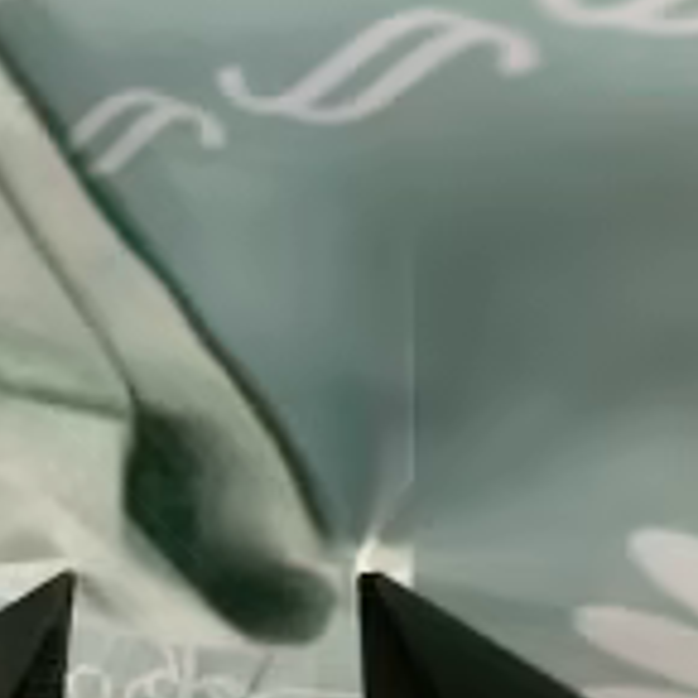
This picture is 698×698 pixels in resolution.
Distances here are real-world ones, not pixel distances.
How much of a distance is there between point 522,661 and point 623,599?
0.017m

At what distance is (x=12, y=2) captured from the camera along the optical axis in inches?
4.78

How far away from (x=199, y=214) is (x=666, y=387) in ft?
0.190

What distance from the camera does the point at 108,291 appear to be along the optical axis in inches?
5.80

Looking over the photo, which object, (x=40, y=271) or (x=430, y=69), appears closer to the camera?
(x=430, y=69)

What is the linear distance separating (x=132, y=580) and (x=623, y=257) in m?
0.113

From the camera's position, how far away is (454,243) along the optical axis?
0.126 metres

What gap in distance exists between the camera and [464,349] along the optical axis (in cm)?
13.6

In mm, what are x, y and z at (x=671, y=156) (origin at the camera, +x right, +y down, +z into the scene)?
(31, -18, 111)

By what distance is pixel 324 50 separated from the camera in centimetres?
11.4

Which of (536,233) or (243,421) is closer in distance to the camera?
(536,233)

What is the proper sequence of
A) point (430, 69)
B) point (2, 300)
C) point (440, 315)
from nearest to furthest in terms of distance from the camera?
1. point (430, 69)
2. point (440, 315)
3. point (2, 300)

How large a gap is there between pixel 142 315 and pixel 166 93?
0.116ft

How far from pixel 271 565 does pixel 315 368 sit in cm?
4.8

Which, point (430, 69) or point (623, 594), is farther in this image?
point (623, 594)

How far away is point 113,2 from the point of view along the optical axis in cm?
11.7

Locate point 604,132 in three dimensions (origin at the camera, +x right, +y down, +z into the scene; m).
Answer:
(0.024, -0.021, 0.112)

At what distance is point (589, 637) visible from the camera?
0.549ft

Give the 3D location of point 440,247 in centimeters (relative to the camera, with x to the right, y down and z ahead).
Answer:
(1.0, -1.1, 12.7)

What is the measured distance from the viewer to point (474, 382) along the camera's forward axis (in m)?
0.140

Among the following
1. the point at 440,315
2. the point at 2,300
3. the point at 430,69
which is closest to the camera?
the point at 430,69

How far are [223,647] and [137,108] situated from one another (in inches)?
4.50

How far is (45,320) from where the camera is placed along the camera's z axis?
0.155 metres
